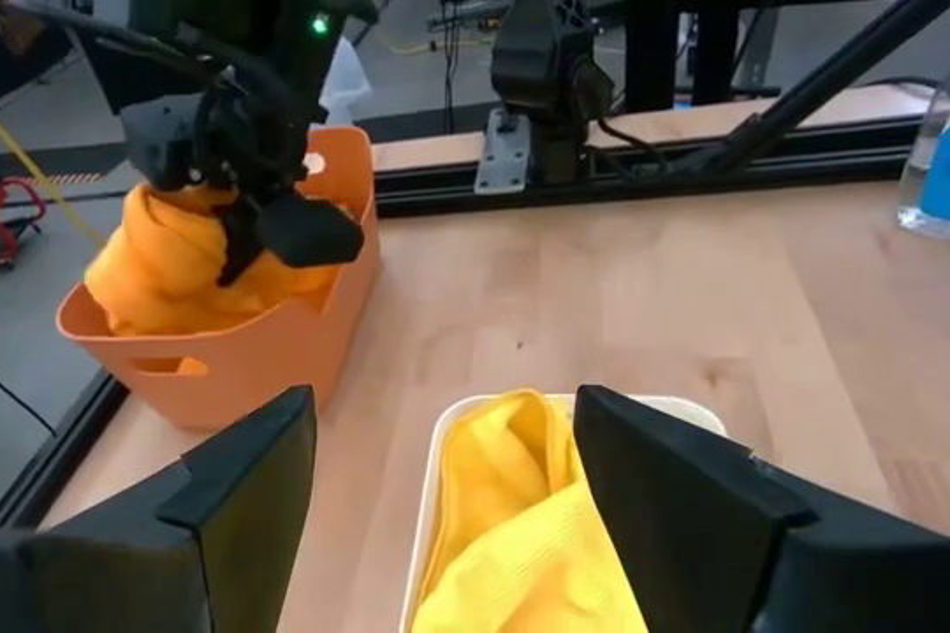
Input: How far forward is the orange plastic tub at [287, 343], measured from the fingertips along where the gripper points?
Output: 243mm.
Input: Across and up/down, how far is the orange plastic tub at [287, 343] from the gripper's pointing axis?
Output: Left by 79mm and down by 82mm.
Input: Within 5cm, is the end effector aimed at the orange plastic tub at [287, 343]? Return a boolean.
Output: False
